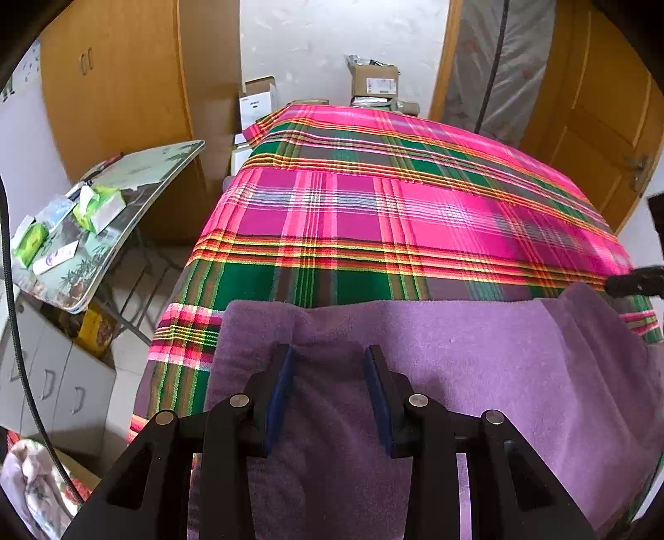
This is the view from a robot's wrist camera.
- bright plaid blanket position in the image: (373, 232)
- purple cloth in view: Yes
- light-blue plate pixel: Can't see any light-blue plate
